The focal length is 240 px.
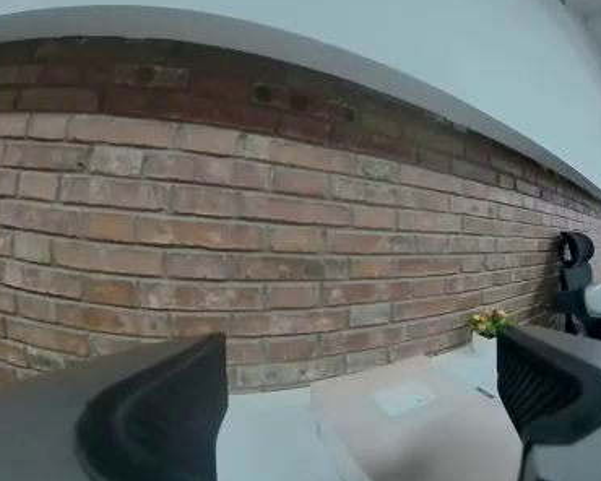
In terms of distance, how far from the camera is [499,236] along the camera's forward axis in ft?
2.118

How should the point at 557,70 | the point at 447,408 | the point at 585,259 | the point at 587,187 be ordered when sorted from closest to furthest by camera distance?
the point at 447,408 < the point at 557,70 < the point at 585,259 < the point at 587,187

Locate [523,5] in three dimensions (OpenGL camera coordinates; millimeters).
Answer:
(842, 971, -453)

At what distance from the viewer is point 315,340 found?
0.529 metres

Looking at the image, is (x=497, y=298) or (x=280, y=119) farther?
(x=497, y=298)

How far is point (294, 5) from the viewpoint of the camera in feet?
1.036

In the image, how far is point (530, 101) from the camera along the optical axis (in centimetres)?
47.2

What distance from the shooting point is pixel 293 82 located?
46.7cm

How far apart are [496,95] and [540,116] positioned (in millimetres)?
280

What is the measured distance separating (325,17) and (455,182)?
535 mm

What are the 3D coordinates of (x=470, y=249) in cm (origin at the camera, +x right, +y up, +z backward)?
(49.9, -3.8, -61.6)

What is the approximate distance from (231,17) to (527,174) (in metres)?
1.068

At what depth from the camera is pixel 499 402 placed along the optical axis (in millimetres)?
256

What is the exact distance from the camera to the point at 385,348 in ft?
1.877

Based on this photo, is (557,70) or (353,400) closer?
(353,400)

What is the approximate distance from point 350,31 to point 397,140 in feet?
0.920

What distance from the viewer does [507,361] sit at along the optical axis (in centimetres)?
7.5

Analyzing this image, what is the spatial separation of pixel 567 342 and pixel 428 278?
1.927 feet

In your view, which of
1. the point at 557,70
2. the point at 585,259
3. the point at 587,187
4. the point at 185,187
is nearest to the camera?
the point at 185,187

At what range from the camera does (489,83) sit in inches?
16.65

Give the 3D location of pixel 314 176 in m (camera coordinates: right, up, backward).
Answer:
(0.026, 0.132, -0.499)

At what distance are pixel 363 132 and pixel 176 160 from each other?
39.2cm

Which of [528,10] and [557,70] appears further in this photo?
[557,70]
